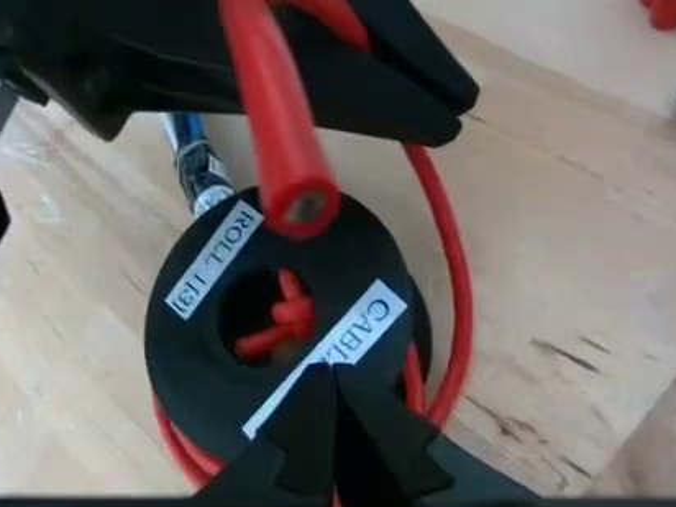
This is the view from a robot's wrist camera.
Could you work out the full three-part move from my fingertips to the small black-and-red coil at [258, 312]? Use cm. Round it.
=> left by 2 centimeters, then up by 0 centimeters, then forward by 3 centimeters
